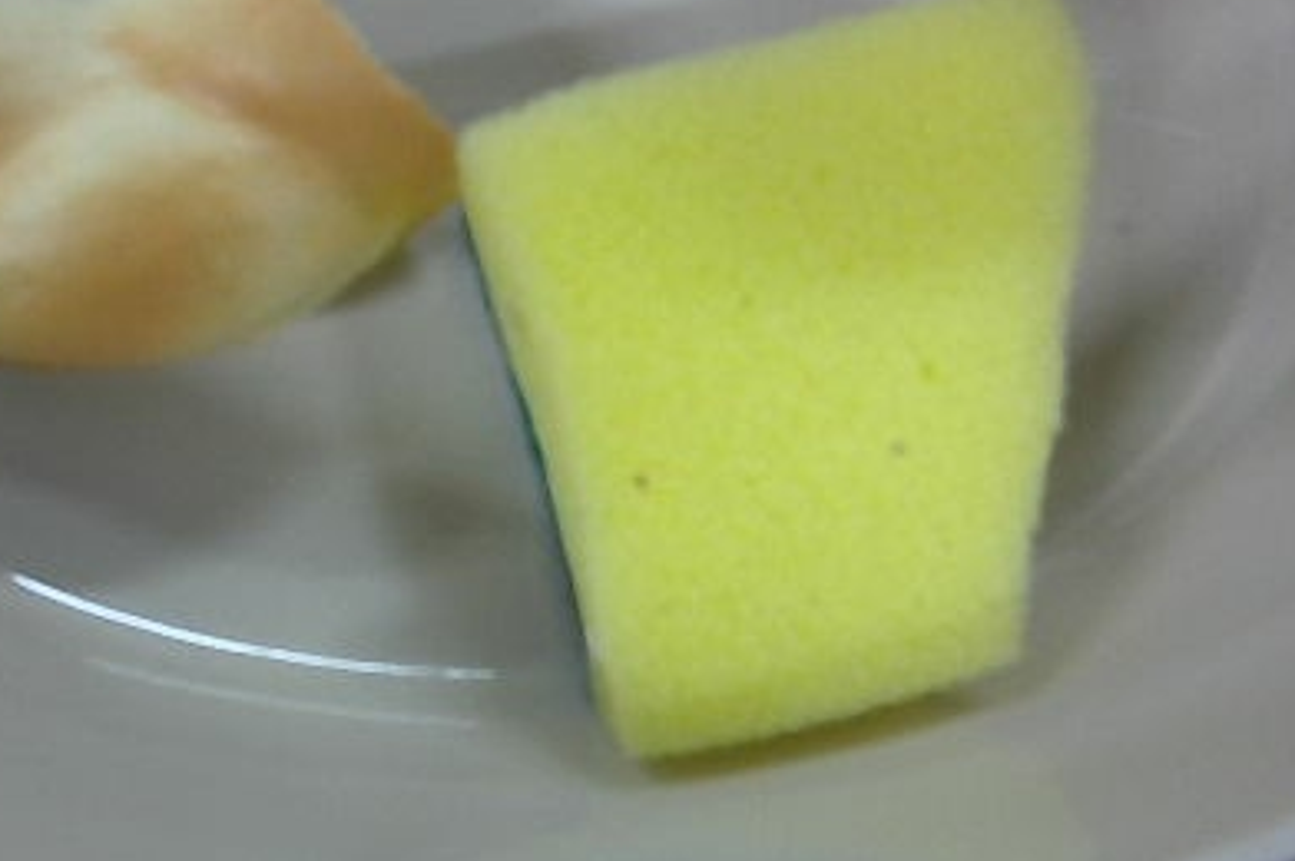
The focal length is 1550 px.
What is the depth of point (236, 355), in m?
0.17
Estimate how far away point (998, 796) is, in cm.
14.3
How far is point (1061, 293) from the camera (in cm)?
14.4
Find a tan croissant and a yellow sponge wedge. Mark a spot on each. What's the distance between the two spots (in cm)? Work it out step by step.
Tan croissant: at (144, 163), depth ~ 13.6 cm
Yellow sponge wedge: at (779, 263), depth ~ 14.0 cm
Difference in the image plane ~ 5.7 cm
Depth difference = 14.0 - 13.6 = 0.4 cm
Distance = sqrt(difference in the image plane**2 + depth difference**2) = sqrt(5.7**2 + 0.4**2) = 5.7 cm
